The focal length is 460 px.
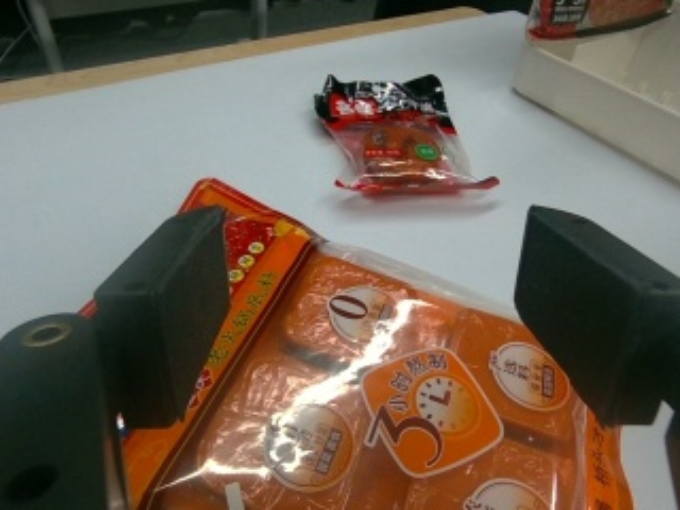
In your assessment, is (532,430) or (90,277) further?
(90,277)

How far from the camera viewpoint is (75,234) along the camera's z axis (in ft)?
0.869

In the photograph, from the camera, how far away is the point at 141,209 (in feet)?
0.938

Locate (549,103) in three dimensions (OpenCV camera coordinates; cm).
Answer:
(19.8, -14.4, 43.1)

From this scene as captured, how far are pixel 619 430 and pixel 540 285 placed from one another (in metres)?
0.167

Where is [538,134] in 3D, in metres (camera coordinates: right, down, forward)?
(0.178, -0.107, 0.409)

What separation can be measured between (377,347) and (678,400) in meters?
0.144

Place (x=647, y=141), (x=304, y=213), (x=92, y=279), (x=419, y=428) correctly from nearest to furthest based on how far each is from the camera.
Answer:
(x=419, y=428) < (x=92, y=279) < (x=304, y=213) < (x=647, y=141)

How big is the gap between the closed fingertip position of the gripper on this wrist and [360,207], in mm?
206

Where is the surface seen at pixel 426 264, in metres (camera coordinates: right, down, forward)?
(0.052, 0.006, 0.280)

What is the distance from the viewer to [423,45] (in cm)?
52.6

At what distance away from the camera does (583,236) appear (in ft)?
0.295

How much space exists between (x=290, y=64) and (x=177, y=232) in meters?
0.401

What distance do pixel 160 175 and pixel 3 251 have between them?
101 millimetres

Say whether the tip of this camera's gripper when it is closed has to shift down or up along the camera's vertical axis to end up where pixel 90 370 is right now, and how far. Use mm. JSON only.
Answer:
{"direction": "down", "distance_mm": 20}

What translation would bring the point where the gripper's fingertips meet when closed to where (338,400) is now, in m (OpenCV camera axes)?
(-0.007, 0.064, 0.082)

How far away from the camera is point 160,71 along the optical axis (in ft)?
1.414

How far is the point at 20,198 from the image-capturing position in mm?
280

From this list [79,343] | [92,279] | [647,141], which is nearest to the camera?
[79,343]

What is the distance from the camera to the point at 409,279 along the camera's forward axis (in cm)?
26.7

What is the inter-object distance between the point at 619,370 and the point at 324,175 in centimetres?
27.2

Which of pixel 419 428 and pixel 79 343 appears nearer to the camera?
pixel 79 343

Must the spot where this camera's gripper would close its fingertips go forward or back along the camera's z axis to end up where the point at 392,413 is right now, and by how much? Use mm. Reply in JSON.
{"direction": "forward", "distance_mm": 79}

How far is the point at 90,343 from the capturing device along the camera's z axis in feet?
0.225

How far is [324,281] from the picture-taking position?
235 millimetres

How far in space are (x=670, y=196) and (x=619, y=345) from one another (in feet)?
1.200
